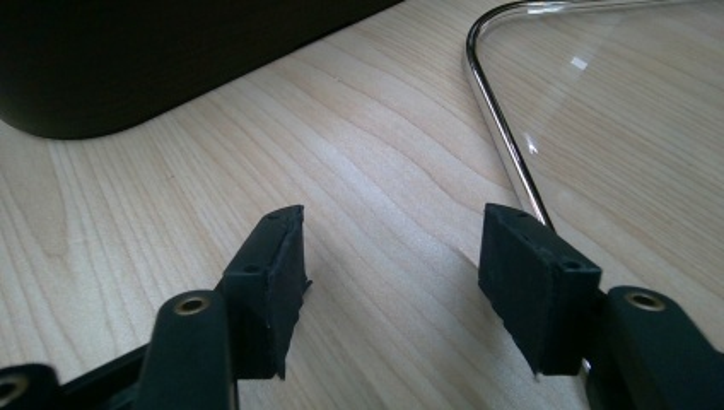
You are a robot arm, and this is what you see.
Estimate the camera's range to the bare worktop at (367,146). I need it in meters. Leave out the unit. 0.134
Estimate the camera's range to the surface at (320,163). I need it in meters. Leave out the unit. 0.129
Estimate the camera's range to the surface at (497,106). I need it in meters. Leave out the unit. 0.142
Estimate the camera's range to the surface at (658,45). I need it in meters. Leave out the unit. 0.162
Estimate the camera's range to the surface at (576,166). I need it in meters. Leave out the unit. 0.128
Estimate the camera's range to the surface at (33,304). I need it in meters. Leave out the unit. 0.104
